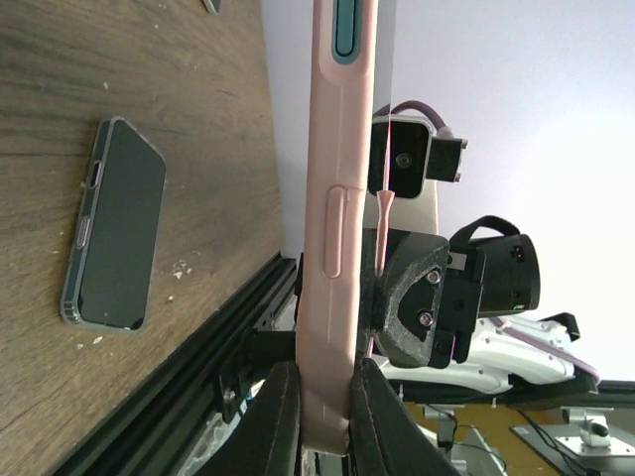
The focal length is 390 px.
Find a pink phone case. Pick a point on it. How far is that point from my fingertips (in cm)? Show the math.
Where the fingertips would meet: at (323, 383), depth ≈ 9.5 cm
Pink phone case: at (340, 86), depth ≈ 7.6 cm
Ahead = object depth − fingertip depth = 7.6 − 9.5 = -1.9 cm
Right of the fingertips ≈ 0.3 cm
Down from the fingertips ≈ -6.5 cm
Total distance = √(ahead² + right² + down²) = √((-1.9)² + 0.3² + (-6.5)²) = 6.8 cm
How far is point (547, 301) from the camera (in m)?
0.743
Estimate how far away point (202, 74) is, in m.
0.433
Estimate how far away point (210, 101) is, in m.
0.451
